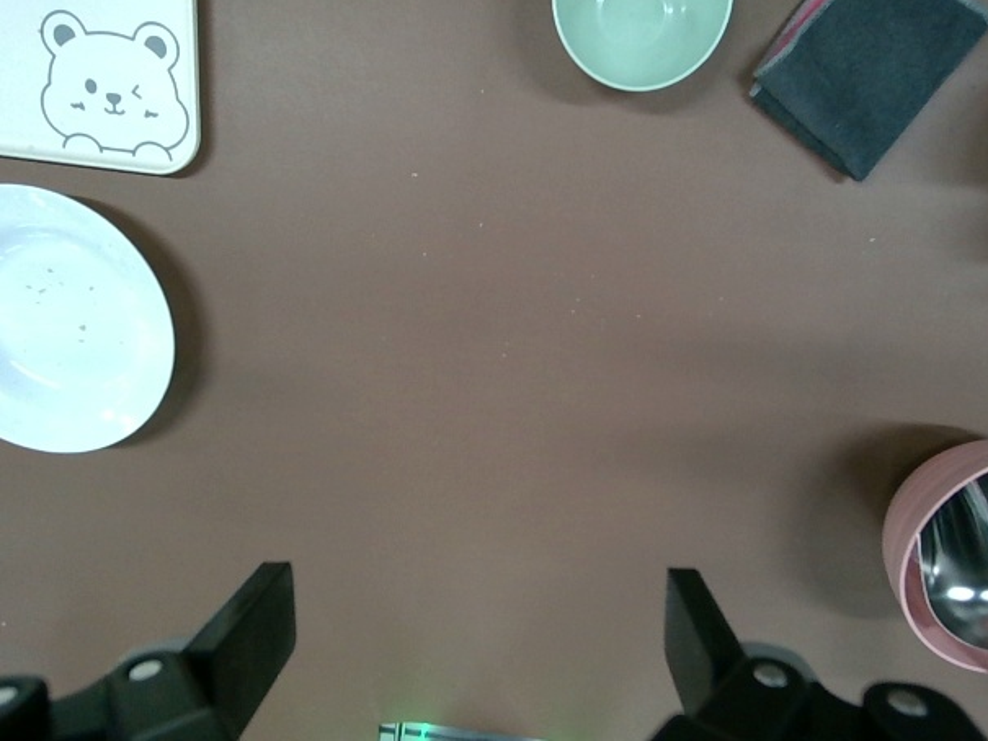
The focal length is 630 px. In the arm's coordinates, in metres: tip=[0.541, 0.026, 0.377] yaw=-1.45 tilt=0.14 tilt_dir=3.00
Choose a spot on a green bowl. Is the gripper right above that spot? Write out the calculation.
Green bowl: pixel (640, 22)
Going straight down, the gripper lands at: (525, 312)
Offset right in the image ≈ 0.088 m
Offset up in the image ≈ 0.219 m
Image right, in the arm's axes = (cos(yaw), sin(yaw)) = (cos(-1.45), sin(-1.45)) = (0.121, -0.993)
Image up, in the arm's axes = (-sin(yaw), cos(yaw)) = (0.993, 0.121)
Move = offset right × image right + offset up × image up = 0.088 × (0.121, -0.993) + 0.219 × (0.993, 0.121) = (0.228, -0.061) m
New position = tip + move = (0.541, 0.026) + (0.228, -0.061) = (0.769, -0.035) m
Distance to move = √(0.228² + (-0.061)²) = 0.236 m
Lined up (within 0.02 m)? 0.236 ≥ 0.02, so no
